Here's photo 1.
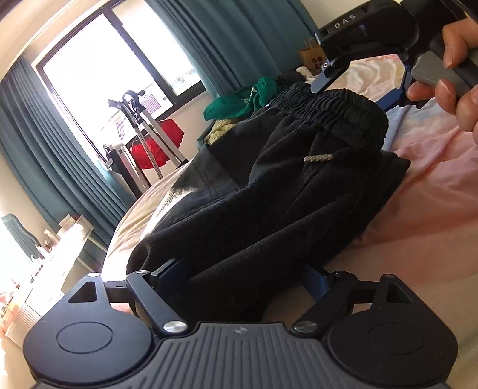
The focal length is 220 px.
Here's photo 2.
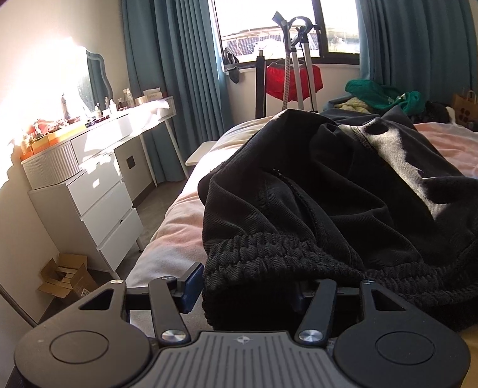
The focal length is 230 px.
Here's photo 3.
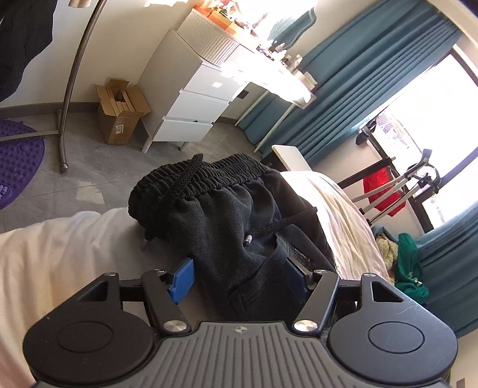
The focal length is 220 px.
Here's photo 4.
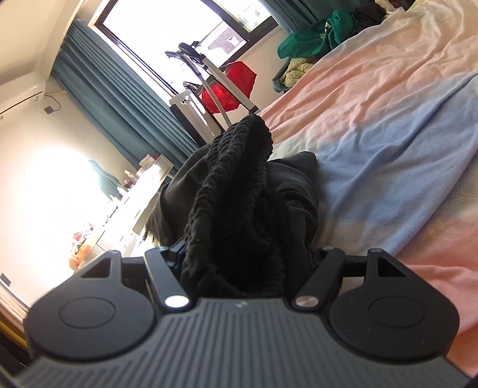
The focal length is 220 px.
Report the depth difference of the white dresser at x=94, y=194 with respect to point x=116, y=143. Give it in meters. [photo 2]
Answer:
-0.16 m
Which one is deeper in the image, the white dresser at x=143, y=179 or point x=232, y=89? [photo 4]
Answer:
the white dresser at x=143, y=179
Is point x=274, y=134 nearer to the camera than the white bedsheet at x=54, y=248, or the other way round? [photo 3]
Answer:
the white bedsheet at x=54, y=248
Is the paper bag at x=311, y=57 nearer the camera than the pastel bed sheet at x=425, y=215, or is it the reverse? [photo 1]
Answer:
the pastel bed sheet
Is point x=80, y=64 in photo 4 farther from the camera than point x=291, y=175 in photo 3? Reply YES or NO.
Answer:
YES
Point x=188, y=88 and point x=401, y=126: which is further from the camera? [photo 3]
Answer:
point x=401, y=126
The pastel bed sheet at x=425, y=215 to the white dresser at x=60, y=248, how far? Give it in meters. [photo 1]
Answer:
1.62 m
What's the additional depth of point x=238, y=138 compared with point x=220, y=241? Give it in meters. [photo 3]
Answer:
1.74 m
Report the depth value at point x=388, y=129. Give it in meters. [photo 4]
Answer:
0.22 m
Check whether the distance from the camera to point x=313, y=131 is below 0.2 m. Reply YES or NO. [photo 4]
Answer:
NO
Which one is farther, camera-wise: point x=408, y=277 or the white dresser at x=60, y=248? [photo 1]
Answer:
the white dresser at x=60, y=248
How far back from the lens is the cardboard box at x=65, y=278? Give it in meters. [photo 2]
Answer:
0.87 m
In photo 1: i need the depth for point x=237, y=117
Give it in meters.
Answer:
1.45 m
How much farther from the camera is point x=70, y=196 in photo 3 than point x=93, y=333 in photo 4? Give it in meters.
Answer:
0.70 m
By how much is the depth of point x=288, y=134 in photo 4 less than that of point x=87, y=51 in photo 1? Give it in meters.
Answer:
0.85 m
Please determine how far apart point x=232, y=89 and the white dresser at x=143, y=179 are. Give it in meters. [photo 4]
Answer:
1.00 m
